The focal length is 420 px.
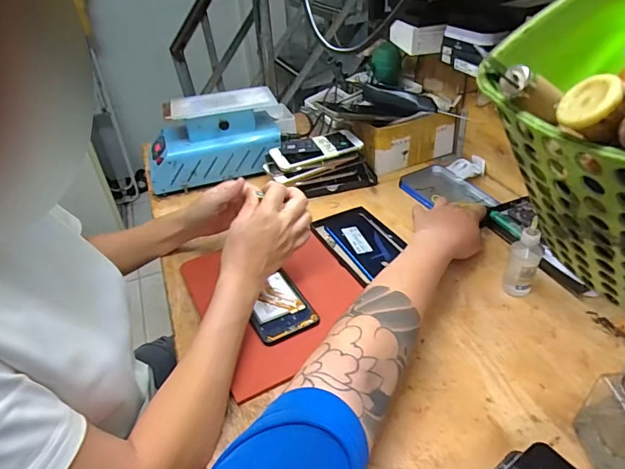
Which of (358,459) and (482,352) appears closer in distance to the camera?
(358,459)

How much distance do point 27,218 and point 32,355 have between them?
714mm

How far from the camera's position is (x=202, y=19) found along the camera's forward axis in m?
1.169

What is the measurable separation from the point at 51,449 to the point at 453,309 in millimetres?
421

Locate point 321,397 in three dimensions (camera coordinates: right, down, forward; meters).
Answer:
(0.006, 0.111, 0.288)

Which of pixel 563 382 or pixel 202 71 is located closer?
pixel 563 382

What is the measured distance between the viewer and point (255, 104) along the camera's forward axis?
0.721 m

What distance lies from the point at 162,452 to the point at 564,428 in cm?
36.4

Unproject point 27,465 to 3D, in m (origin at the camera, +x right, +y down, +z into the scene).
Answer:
(-0.180, 0.146, 0.265)

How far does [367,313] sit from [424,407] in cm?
13.5

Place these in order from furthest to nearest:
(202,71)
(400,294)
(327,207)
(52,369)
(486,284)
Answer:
(202,71) → (327,207) → (486,284) → (400,294) → (52,369)

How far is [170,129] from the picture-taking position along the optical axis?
74.5 centimetres

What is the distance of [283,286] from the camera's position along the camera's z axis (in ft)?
1.814

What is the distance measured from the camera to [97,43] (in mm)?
1581

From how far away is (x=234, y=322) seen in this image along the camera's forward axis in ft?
1.468

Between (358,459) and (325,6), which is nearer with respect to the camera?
(358,459)

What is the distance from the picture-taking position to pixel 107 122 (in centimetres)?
157.4

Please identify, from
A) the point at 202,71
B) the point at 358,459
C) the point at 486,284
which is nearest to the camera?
the point at 358,459

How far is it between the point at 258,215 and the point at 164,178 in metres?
0.319

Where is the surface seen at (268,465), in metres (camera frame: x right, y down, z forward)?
(-0.025, 0.132, 0.242)

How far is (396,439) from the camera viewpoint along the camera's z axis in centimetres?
39.8

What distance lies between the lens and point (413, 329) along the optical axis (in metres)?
0.376

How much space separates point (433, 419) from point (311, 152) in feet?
1.479
